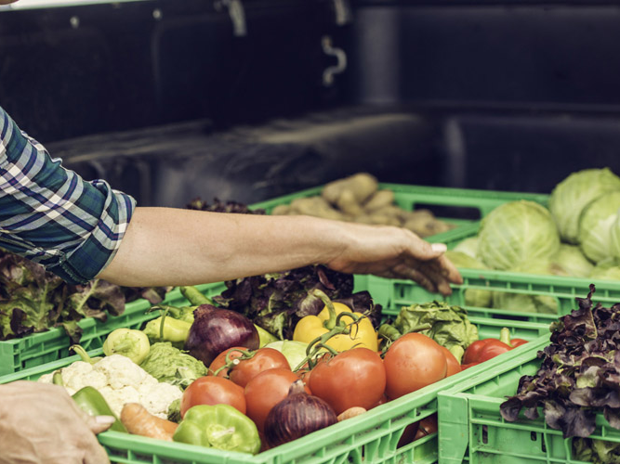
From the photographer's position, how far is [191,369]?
96.4 inches

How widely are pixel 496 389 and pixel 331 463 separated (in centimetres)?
50

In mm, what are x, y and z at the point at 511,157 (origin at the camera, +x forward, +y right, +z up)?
(4881, 977, 363)

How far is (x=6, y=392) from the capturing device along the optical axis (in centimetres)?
171

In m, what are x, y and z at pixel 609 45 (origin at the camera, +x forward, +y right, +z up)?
(4.63, 1.37, 0.85)

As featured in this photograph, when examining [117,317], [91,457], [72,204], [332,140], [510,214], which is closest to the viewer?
[91,457]

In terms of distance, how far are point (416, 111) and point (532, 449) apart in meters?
3.18

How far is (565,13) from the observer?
15.4ft

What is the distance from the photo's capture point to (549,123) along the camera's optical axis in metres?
4.80

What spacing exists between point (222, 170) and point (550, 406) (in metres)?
2.27

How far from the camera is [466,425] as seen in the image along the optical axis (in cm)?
209

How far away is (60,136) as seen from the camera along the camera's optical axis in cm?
366

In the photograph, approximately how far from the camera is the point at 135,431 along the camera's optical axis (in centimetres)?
203

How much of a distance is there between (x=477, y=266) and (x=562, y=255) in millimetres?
504

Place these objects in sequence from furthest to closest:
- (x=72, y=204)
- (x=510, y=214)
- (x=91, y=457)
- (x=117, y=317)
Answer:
(x=510, y=214)
(x=117, y=317)
(x=72, y=204)
(x=91, y=457)

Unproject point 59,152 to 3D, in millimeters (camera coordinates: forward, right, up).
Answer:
(3617, -908, 289)

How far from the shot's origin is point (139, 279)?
2.37 meters

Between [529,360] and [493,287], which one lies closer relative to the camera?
[529,360]

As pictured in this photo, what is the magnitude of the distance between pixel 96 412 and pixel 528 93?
336 cm

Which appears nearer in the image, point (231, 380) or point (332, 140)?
point (231, 380)

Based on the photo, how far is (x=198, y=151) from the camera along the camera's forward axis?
13.2ft

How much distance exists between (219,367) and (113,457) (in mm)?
552

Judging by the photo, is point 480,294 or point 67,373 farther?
point 480,294
